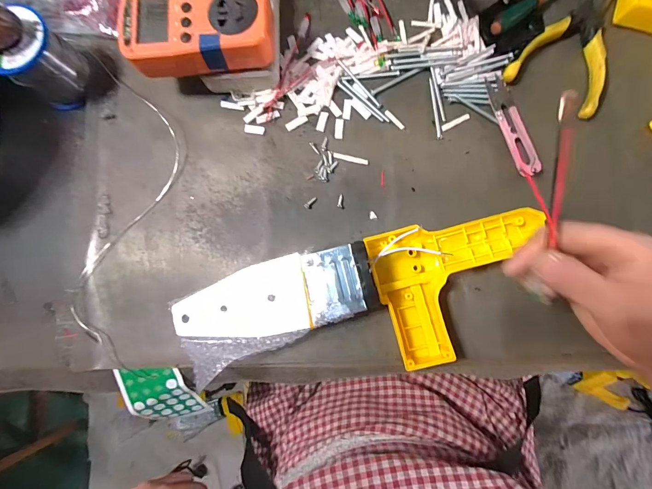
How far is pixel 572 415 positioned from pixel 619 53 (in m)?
1.071

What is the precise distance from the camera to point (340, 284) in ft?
0.893

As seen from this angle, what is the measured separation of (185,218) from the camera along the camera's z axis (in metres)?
0.316

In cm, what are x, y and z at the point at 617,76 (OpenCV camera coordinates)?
(28.4, -16.4, 30.9)

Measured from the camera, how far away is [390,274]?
11.65 inches

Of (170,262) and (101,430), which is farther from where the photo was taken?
(101,430)

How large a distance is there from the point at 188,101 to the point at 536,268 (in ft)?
1.119

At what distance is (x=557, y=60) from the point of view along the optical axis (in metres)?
0.316

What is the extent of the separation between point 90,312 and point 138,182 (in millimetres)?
136

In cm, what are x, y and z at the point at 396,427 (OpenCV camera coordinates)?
(7.0, 18.3, 31.7)

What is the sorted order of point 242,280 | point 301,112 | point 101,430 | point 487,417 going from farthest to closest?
1. point 101,430
2. point 487,417
3. point 301,112
4. point 242,280

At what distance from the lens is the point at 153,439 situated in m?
1.107

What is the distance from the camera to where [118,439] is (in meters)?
1.048

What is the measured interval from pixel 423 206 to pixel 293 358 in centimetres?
19.0

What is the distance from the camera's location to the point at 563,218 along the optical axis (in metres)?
0.307

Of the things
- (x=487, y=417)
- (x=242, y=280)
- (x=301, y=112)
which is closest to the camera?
(x=242, y=280)

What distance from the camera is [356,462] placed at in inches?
10.87

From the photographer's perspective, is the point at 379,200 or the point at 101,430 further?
the point at 101,430

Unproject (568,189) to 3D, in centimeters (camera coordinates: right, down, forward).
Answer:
(23.6, -5.4, 30.8)

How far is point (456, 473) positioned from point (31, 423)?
1.370 metres

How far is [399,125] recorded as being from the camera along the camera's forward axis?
0.314 metres

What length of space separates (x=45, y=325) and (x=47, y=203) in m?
0.123

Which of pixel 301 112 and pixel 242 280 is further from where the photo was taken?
pixel 301 112
